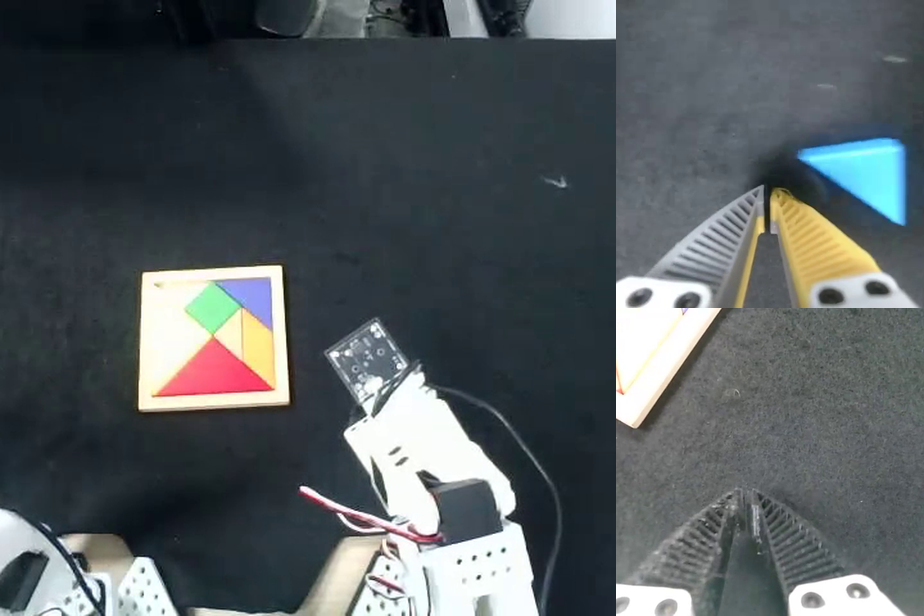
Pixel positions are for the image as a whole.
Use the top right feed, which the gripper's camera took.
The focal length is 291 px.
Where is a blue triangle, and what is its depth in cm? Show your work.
Pixel: (866, 172)
Edges: (849, 192), (885, 137)
Apparent span = √((885 − 849)² + (192 − 137)²) = 66 px
True span ≈ 2.8 cm
Depth = focal length × true span ÷ apparent span = 291 × 2.8 ÷ 66 = 12.3 cm
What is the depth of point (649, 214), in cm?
13.7
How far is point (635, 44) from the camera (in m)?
0.106
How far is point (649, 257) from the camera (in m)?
0.148
